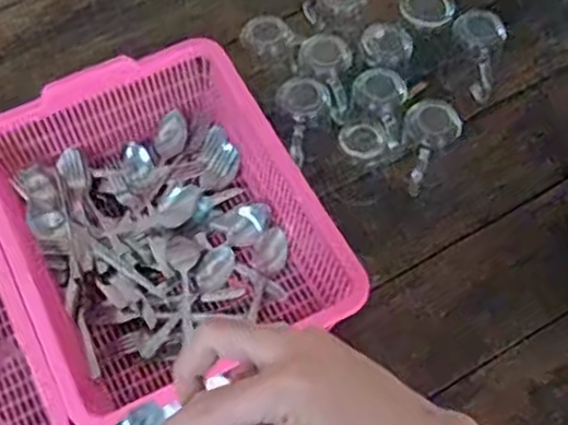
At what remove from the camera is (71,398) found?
69.1cm

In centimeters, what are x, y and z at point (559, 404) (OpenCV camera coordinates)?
(30.2, 21.1, 83.5)

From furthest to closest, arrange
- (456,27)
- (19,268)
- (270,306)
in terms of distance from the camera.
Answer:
(456,27), (270,306), (19,268)

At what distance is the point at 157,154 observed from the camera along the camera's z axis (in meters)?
0.929

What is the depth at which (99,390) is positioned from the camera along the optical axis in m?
0.756

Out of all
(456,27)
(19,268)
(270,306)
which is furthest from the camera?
(456,27)

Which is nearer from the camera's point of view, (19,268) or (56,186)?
(19,268)

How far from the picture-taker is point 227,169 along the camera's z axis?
898 mm

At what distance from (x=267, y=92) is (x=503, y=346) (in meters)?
0.412

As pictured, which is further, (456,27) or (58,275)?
(456,27)

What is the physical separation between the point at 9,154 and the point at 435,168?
0.482 meters

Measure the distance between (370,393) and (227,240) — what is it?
486mm

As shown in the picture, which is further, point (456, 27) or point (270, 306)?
point (456, 27)

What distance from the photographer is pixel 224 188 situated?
0.888 m

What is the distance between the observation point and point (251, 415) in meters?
0.370

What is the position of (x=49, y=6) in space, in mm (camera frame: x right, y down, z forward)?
(-335, -294, 1107)

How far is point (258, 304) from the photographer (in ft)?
2.751

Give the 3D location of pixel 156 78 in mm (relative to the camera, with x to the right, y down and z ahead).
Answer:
(-148, -156, 898)

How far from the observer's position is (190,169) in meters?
0.912

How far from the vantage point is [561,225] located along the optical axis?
2.562 feet

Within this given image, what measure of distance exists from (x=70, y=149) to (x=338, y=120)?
1.044 feet

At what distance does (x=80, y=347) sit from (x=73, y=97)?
0.286m

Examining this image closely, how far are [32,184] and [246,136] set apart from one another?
0.824 feet
